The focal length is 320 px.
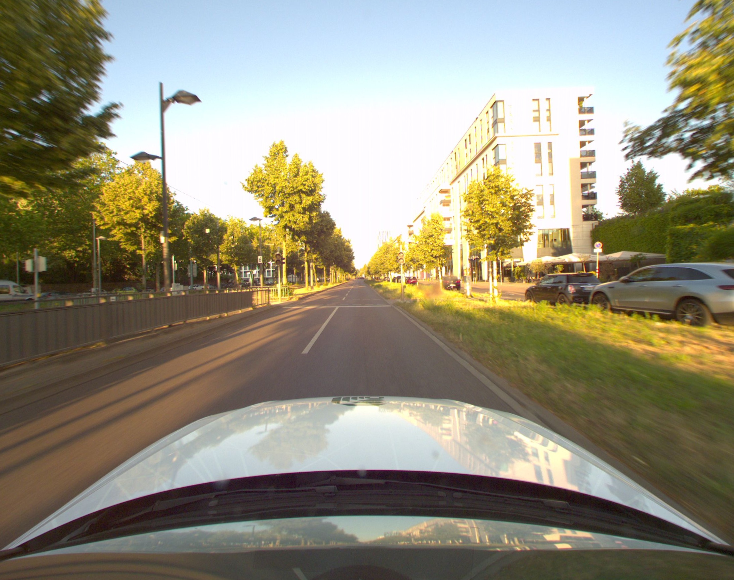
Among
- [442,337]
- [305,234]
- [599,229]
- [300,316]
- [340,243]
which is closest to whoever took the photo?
[442,337]

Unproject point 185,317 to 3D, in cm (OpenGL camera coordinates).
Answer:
(-512, -75, -888)

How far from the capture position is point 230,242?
139 ft

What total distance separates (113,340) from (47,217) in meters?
41.4

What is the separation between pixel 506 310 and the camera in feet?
36.9

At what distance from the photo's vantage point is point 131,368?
18.2ft

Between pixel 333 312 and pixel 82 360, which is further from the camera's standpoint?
pixel 333 312

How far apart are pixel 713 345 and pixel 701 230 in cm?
2341

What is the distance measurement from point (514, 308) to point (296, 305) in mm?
11384

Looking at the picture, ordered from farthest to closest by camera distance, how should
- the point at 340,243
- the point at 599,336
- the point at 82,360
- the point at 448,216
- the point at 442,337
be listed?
the point at 448,216, the point at 340,243, the point at 442,337, the point at 599,336, the point at 82,360

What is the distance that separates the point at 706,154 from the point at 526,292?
1118 centimetres

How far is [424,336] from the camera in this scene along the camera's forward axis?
812cm

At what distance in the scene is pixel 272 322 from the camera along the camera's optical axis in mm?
11055

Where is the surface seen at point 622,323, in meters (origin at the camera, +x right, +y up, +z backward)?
(6.21, -0.79, -8.19)

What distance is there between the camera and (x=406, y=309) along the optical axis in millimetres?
14442

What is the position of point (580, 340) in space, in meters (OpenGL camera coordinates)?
(4.00, -0.93, -6.31)

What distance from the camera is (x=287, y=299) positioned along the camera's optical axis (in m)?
22.3

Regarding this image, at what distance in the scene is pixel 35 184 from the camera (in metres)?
5.28

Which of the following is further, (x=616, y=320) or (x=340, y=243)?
(x=340, y=243)

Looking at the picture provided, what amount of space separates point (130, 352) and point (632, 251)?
141 feet

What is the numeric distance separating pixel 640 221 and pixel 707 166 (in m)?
39.7

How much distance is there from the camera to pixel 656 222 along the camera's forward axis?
34381mm

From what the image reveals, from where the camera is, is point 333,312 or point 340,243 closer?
point 333,312
